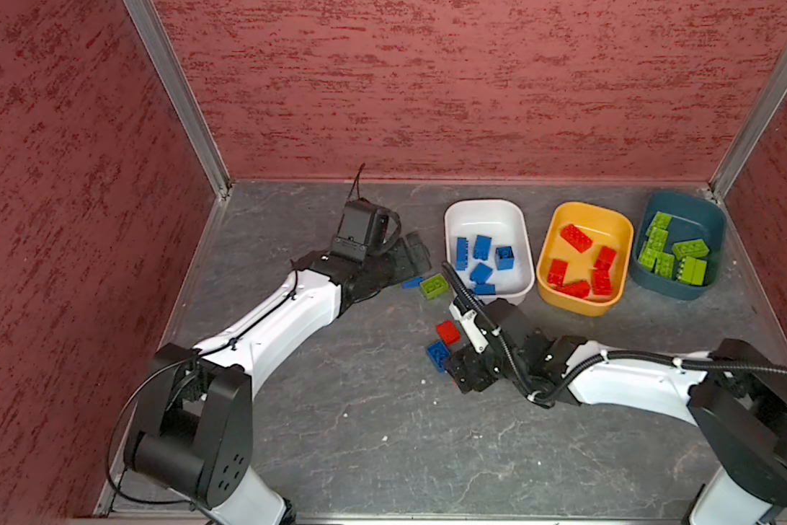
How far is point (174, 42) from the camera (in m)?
1.000
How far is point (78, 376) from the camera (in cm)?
79.2
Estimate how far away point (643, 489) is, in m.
0.820
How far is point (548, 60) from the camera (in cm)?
101.9
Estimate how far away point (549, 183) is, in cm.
125.3
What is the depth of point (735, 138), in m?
1.168
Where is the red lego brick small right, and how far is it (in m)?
(572, 234), 1.121 m
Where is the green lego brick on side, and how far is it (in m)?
(692, 271), 1.044 m
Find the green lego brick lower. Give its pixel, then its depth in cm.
(656, 243), 108.1 cm
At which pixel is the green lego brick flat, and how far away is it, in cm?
(692, 248), 109.8 cm
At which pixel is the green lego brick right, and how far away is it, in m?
(659, 231), 1.113 m
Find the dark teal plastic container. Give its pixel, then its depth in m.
(679, 239), 1.102 m
